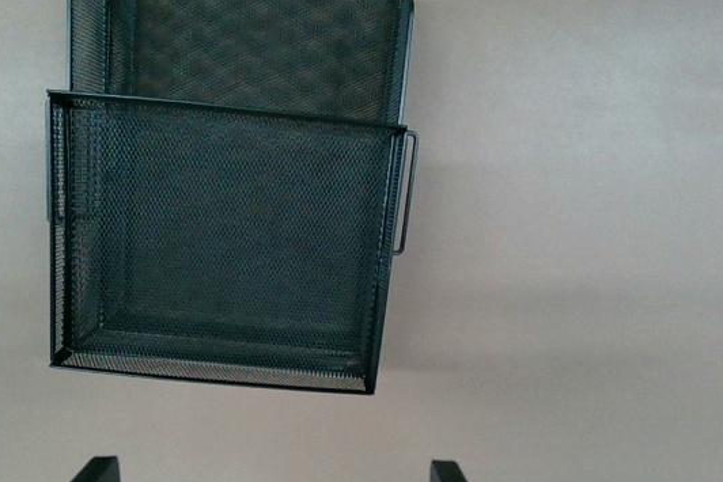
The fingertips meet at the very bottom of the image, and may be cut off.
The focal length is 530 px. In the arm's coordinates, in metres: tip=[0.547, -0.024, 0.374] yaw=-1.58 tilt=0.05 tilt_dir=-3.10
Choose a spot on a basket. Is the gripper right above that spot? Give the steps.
Basket: pixel (227, 140)
Where the gripper would land: (298, 282)
Gap right in the image ≈ -0.049 m
Gap up in the image ≈ 0.125 m
Image right, in the arm's axes = (cos(yaw), sin(yaw)) = (cos(-1.58), sin(-1.58)) = (-0.009, -1.000)
Image up, in the arm's axes = (-sin(yaw), cos(yaw)) = (1.000, -0.009)
Move = gap right × image right + gap up × image up = -0.049 × (-0.009, -1.000) + 0.125 × (1.000, -0.009) = (0.125, 0.048) m
Target = tip + move = (0.547, -0.024) + (0.125, 0.048) = (0.672, 0.024) m
Distance to move = √(0.125² + 0.048²) = 0.134 m
Lined up (within 0.02 m)? 0.134 ≥ 0.02, so no
